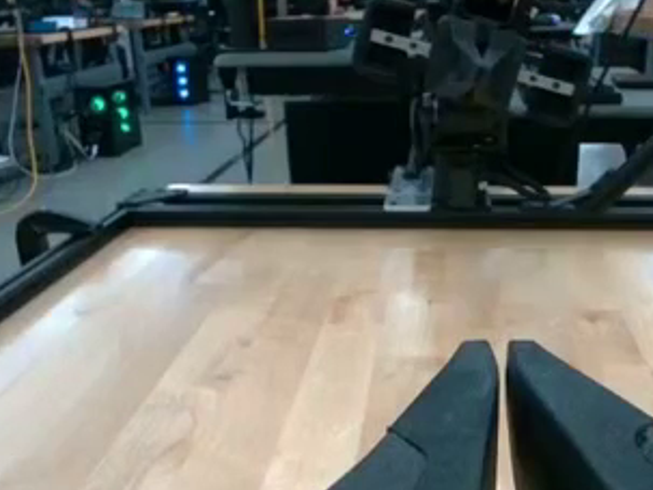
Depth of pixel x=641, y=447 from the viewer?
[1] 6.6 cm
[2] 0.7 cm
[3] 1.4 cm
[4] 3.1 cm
1

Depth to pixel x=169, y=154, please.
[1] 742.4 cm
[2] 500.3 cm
2

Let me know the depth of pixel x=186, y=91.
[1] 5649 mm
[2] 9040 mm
1

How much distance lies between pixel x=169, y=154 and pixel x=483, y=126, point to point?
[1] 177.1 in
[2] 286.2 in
1

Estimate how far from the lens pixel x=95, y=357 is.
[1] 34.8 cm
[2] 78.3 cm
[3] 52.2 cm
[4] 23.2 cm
3

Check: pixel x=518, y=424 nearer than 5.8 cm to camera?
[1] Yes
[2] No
2

